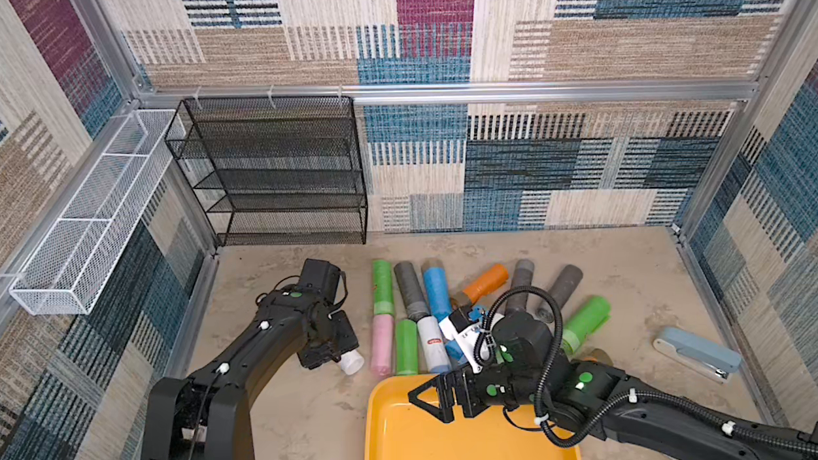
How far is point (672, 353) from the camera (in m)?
0.99
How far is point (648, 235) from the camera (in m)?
1.23
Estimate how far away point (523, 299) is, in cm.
106.5
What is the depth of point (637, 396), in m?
0.54
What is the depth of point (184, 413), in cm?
51.3
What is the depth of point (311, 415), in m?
0.94
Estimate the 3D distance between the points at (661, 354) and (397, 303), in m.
0.56
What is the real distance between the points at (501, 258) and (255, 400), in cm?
74.4
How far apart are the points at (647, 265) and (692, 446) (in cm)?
75.5
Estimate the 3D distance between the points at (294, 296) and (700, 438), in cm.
51.2
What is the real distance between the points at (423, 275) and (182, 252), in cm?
56.1
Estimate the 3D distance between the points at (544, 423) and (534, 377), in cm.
5.5
